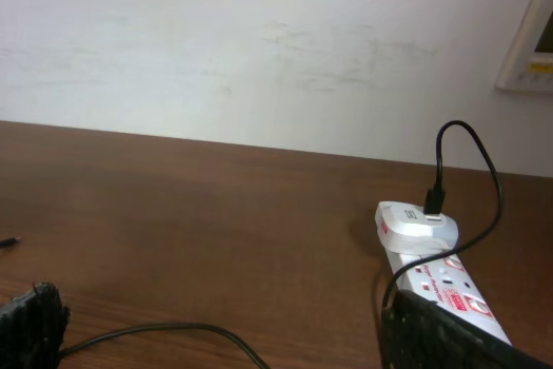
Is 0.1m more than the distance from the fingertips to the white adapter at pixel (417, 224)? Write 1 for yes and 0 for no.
0
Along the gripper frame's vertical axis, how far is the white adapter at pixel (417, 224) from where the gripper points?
down: 0.109m
